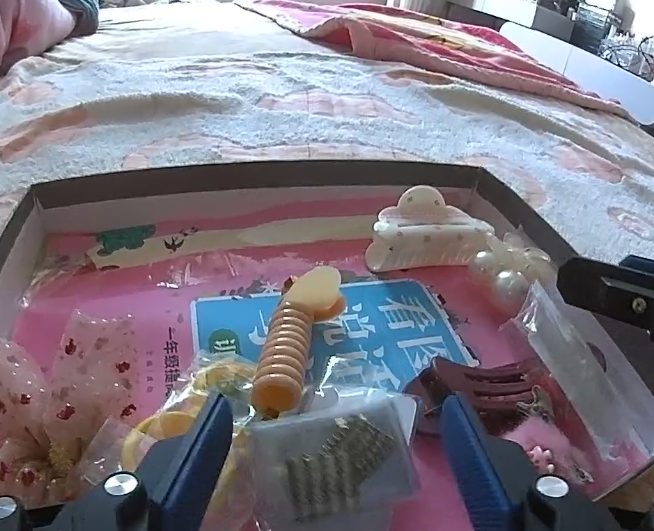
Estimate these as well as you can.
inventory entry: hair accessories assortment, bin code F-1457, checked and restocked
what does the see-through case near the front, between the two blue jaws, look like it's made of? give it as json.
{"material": "clear plastic"}
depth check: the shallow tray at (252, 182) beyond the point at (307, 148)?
nope
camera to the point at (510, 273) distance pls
208 millimetres
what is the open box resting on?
it's resting on a bed or similar surface covered with a pale, pink-patterned cloth.
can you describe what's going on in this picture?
a shallow box with a pink printed bottom holds a mix of small items, including hair clips, a coiled hair tie, a sheer bow and a few things in clear plastic. it sits on light patterned bedding, and the blue and black gripper jaws reach in from the bottom and right edges.
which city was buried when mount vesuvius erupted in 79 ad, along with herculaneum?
pompeii was buried in that eruption.
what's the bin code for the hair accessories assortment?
the bin code is F-1457.
